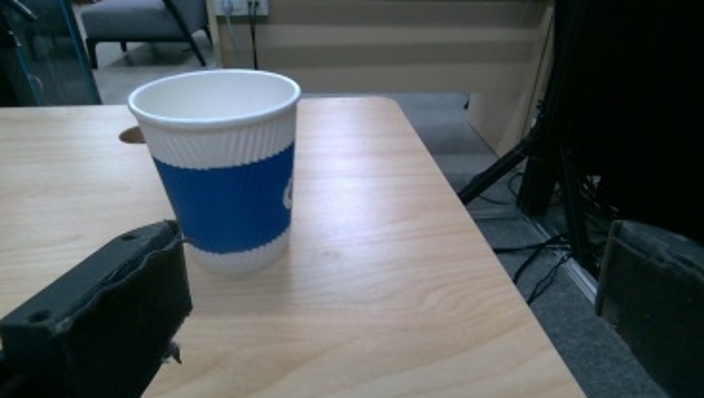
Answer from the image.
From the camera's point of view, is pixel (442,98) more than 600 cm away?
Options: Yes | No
No
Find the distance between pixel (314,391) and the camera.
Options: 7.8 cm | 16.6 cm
16.6 cm
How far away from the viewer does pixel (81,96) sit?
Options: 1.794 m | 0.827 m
1.794 m
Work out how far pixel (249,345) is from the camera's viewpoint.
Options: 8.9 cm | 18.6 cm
18.6 cm
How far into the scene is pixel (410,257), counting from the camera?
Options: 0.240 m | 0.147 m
0.240 m
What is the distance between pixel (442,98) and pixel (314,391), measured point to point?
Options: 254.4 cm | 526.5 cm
254.4 cm
